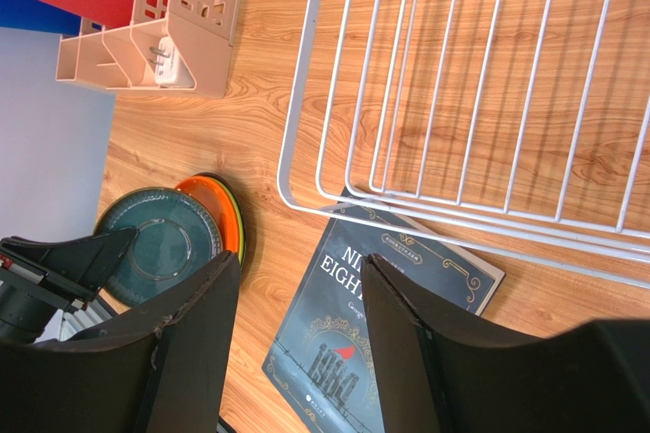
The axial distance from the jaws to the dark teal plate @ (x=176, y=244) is 7 inches.
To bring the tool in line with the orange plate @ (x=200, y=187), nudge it left.
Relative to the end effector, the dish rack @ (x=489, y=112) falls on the right.
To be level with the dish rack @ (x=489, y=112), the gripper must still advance 6 inches.
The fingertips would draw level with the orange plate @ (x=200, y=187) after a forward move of 9 inches.
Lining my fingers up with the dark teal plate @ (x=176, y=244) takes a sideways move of 5 inches left.
